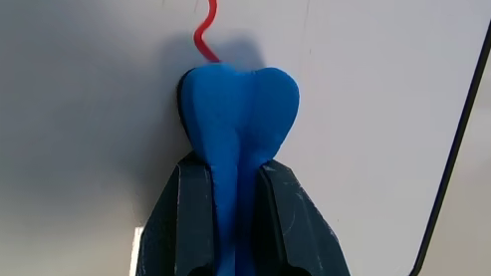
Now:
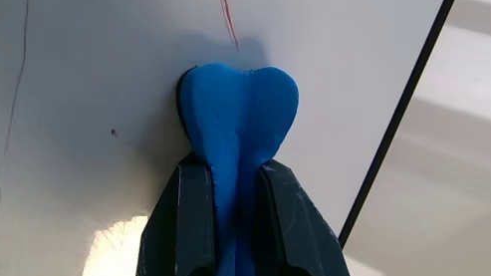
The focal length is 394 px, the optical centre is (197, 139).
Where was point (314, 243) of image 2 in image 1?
on the gripper
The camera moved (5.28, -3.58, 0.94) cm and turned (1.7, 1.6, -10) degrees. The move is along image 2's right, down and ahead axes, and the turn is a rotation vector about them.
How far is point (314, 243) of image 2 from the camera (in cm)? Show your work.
Match in image 1: it moves with the camera, so can't triangulate
Depth ≈ 8.5 cm
